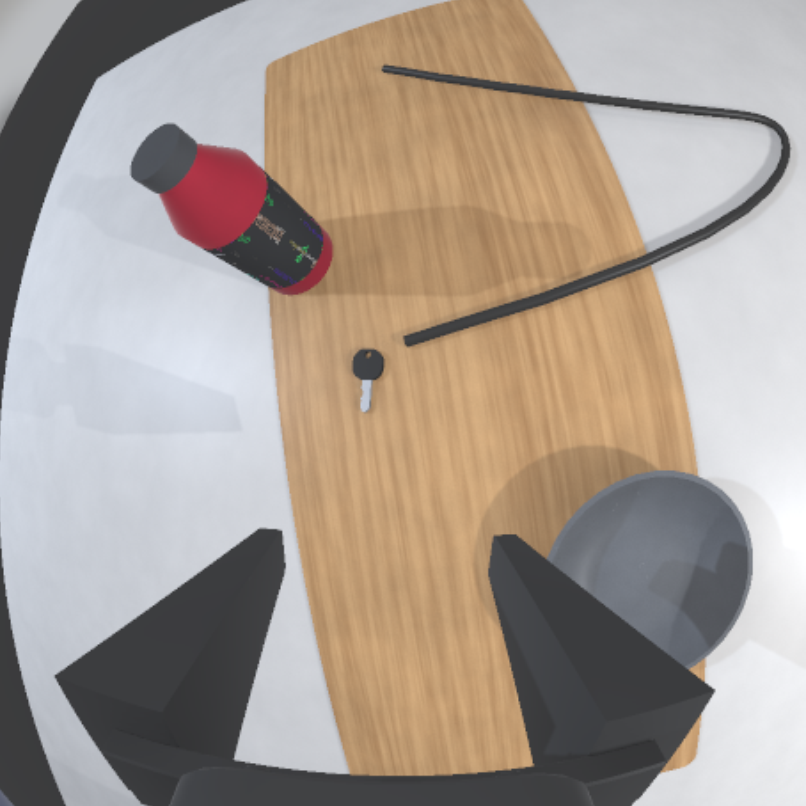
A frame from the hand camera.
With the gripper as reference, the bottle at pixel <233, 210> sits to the left.
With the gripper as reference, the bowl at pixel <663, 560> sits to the right.
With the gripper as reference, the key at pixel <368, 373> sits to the left.
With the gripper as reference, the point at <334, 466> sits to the left.
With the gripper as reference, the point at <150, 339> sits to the left.
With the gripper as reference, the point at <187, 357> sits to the left.
